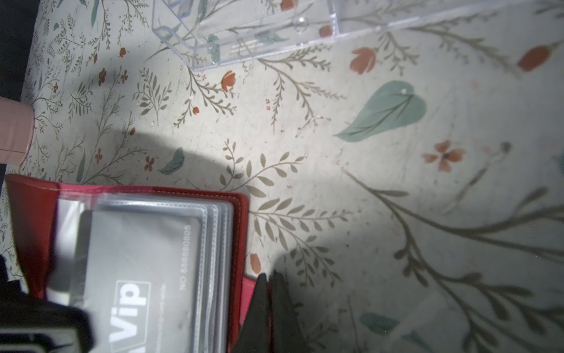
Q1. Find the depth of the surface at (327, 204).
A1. ~9.0 centimetres

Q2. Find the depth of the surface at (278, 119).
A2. ~10.6 centimetres

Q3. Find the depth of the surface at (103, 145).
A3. ~19.1 centimetres

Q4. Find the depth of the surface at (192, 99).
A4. ~13.9 centimetres

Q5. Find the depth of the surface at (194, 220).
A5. ~9.3 centimetres

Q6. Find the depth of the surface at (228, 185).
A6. ~11.7 centimetres

